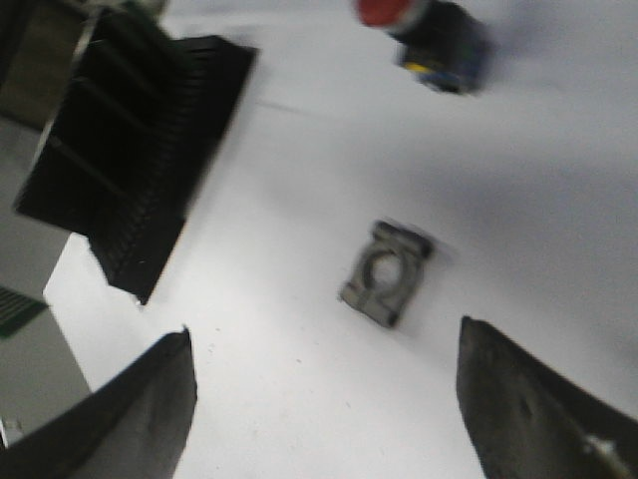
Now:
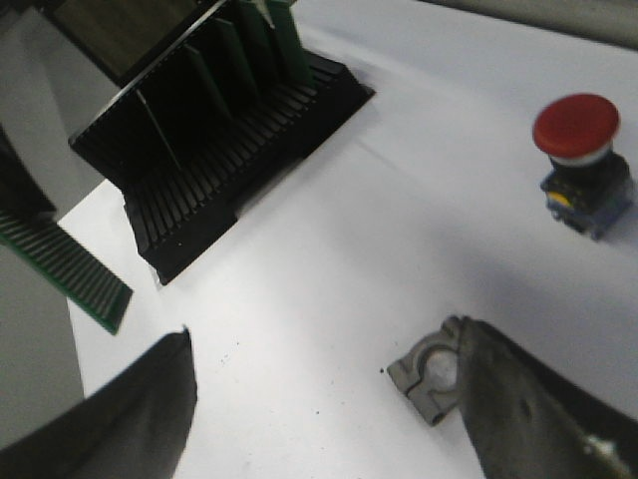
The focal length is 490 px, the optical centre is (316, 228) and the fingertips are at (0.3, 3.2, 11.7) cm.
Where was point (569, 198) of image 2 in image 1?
[424, 63]
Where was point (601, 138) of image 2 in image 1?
out of view
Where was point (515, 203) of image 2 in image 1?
[400, 93]
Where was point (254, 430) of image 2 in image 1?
[252, 400]
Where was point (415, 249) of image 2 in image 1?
[335, 177]
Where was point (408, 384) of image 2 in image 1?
[358, 300]
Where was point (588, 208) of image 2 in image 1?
[444, 64]
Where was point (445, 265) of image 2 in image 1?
[363, 180]
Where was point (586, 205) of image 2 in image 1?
[440, 62]
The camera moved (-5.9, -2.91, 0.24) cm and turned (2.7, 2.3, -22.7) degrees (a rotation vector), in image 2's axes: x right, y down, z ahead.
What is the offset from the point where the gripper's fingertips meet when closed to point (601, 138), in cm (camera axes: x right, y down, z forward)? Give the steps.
Same point in image 1: out of view, so can't triangulate
Depth by eye ≈ 23.1 cm
Right of the camera = (x - centre x) × depth / focal length = (601 - 316) × 23.1 / 490 = 13.4 cm
Down from the camera = (y - centre y) × depth / focal length = (138 - 228) × 23.1 / 490 = -4.2 cm
From the fingertips = (right, down, depth) - fingertips = (13.4, -4.2, 23.1) - (0.3, 3.2, 11.7) = (13.1, -7.4, 11.4) cm
Between the fingers? no
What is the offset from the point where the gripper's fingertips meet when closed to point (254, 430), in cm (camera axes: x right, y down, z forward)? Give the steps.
Same point in image 1: (252, 400)
Lens distortion: small
Without the rotation = (252, 400) rotated by (-2.7, -2.3, 22.7) degrees = (163, 384)
Disparity in x = 163 - 254 = -91 px
Pixels from centre = 163 - 316 = -153 px
Depth = (focal length × move right - pixels from centre × move ahead) / disparity = (490 × (-5.9) - (-153) × 0.24) / (-91) = (-2891 - (-36.72)) / (-91) = -2854.28 / (-91) = 31.4 cm
Right of the camera = (x - centre x) × depth / focal length = (254 - 316) × 31.4 / 490 = -4.0 cm
Down from the camera = (y - centre y) × depth / focal length = (430 - 228) × 31.4 / 490 = 12.9 cm
From the fingertips = (right, down, depth) - fingertips = (-4.0, 12.9, 31.4) - (0.3, 3.2, 11.7) = (-4.3, 9.7, 19.7) cm
Between the fingers? no
